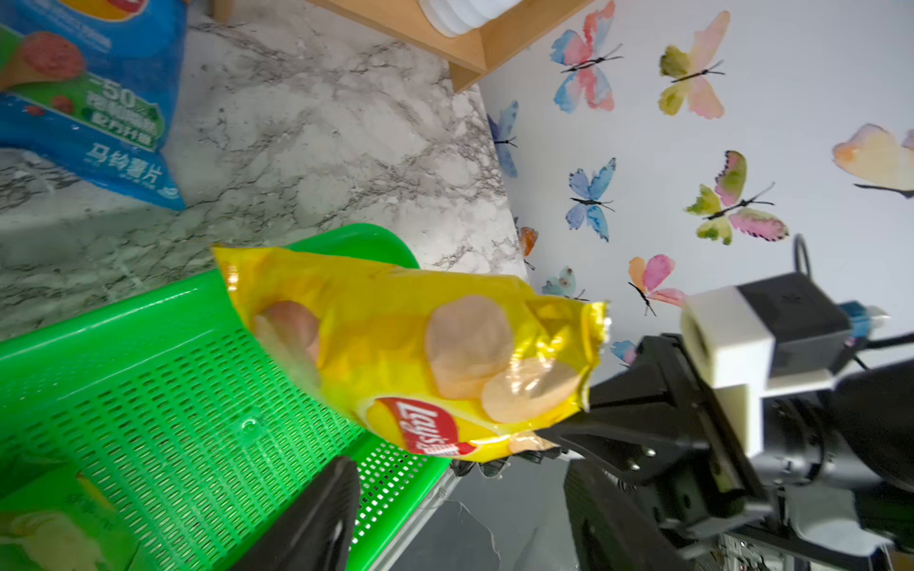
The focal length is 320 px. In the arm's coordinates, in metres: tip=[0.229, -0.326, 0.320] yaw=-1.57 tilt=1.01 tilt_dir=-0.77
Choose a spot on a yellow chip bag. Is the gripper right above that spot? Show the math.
Yellow chip bag: pixel (407, 349)
Going straight down, the gripper lands at: (217, 394)
Gap right in the image: about 0.006 m
Gap up in the image: about 0.034 m
Image right, in the arm's axes = (cos(yaw), sin(yaw)) = (cos(-1.57), sin(-1.57)) = (0.001, -1.000)
Image up, in the arm's axes = (-sin(yaw), cos(yaw)) = (1.000, 0.001)
Move = gap right * image right + gap up * image up = 0.006 * (0.001, -1.000) + 0.034 * (1.000, 0.001) = (0.034, -0.006) m
Goal = tip + move = (0.229, -0.326) + (0.034, -0.006) = (0.263, -0.332) m
Length of the move = sqrt(0.034^2 + (-0.006)^2) = 0.035 m
Lined up (within 0.02 m)? 0.035 >= 0.02, so no
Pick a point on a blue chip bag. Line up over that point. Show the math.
Blue chip bag: pixel (90, 56)
Going straight down, the gripper lands at: (217, 394)
Gap right in the image: about -0.103 m
Gap up in the image: about 0.210 m
Image right, in the arm's axes = (cos(yaw), sin(yaw)) = (cos(-1.57), sin(-1.57)) = (0.001, -1.000)
Image up, in the arm's axes = (-sin(yaw), cos(yaw)) = (1.000, 0.001)
Move = gap right * image right + gap up * image up = -0.103 * (0.001, -1.000) + 0.210 * (1.000, 0.001) = (0.210, 0.103) m
Goal = tip + move = (0.229, -0.326) + (0.210, 0.103) = (0.439, -0.223) m
Length of the move = sqrt(0.210^2 + 0.103^2) = 0.234 m
Lined up already (within 0.02 m)? 0.234 >= 0.02, so no
